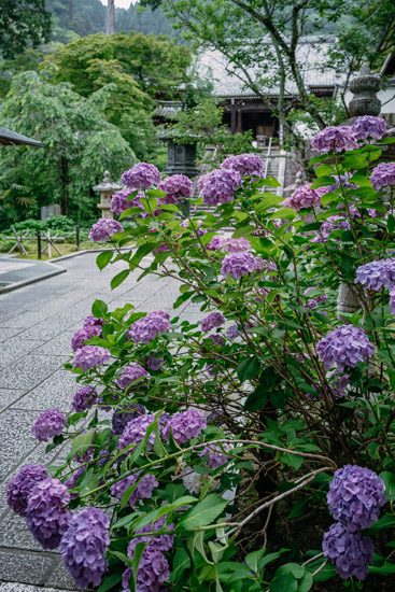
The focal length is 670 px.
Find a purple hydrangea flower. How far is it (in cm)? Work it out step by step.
Location: (48, 512)
Opposite edges: (46, 548), (50, 477)
Span in pixels = sqrt((50 - 46)^2 + (548 - 477)^2) = 71 px
Real span ≈ 18.7 cm
Distance = focal length * real span / span in pixels = 670 * 18.7 / 71 = 176.5 cm
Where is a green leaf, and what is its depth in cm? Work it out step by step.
Location: (202, 512)
Opposite edges: (178, 529), (226, 499)
Span in pixels = sqrt((226 - 178)^2 + (529 - 499)^2) = 57 px
Real span ≈ 12.8 cm
Distance = focal length * real span / span in pixels = 670 * 12.8 / 57 = 150.5 cm
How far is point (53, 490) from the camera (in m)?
1.770
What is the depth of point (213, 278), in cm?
253.4
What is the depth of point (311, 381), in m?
2.407
